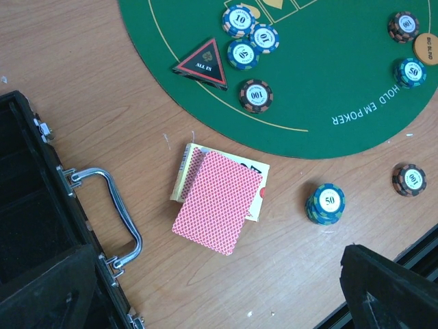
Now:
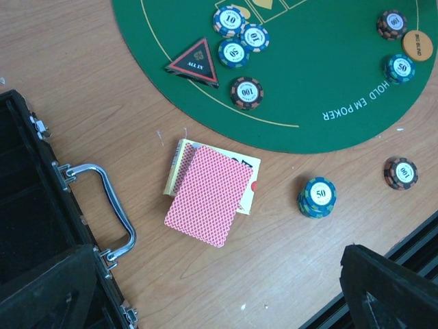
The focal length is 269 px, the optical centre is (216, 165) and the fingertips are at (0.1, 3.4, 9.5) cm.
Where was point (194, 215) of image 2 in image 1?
[202, 222]
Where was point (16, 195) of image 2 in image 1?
[20, 200]
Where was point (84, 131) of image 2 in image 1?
[89, 134]
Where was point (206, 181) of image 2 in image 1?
[215, 187]
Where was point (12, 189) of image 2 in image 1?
[15, 193]
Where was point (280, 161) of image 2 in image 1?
[289, 166]
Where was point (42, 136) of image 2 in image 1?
[47, 139]
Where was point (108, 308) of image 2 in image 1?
[115, 317]
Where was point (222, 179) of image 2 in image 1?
[231, 186]
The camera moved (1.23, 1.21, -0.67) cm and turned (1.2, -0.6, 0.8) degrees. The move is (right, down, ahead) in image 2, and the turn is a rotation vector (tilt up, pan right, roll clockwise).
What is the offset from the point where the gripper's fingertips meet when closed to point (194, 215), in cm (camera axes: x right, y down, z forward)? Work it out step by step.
Match in image 1: (202, 222)
Lens distortion: small
Without the rotation = (202, 222) rotated by (-1.2, 0.6, -0.8) degrees = (206, 228)
Parallax in y = 228 - 215 = 13 px
Pixels from centre = 228 - 165 = 63 px
Depth = (focal length * move down - pixels from centre * move ahead) / parallax = (269 * 1.21 - 63 * (-0.67)) / 13 = (325.49 - (-42.21)) / 13 = 367.7 / 13 = 28.3 cm
Right of the camera = (x - centre x) * depth / focal length = (194 - 216) * 28.3 / 269 = -2.3 cm
Down from the camera = (y - centre y) * depth / focal length = (215 - 165) * 28.3 / 269 = 5.3 cm
From the fingertips = (right, down, depth) - fingertips = (-2.3, 5.3, 28.3) - (0.1, 3.4, 9.5) = (-2.4, 1.9, 18.8) cm
Between the fingers? no
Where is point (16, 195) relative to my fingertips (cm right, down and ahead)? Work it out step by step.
Match in image 1: (20, 200)
Lens distortion: small
Without the rotation = (20, 200) rotated by (-1.2, 0.6, -0.8) degrees = (24, 208)
Parallax in y = 208 - 195 = 13 px
Pixels from centre = 208 - 165 = 43 px
Depth = (focal length * move down - pixels from centre * move ahead) / parallax = (269 * 1.21 - 43 * (-0.67)) / 13 = (325.49 - (-28.81)) / 13 = 354.3 / 13 = 27.3 cm
Right of the camera: about -20.6 cm
Down from the camera: about 3.1 cm
From the fingertips = (right, down, depth) - fingertips = (-20.6, 3.1, 27.3) - (0.1, 3.4, 9.5) = (-20.7, -0.3, 17.8) cm
Between the fingers? no
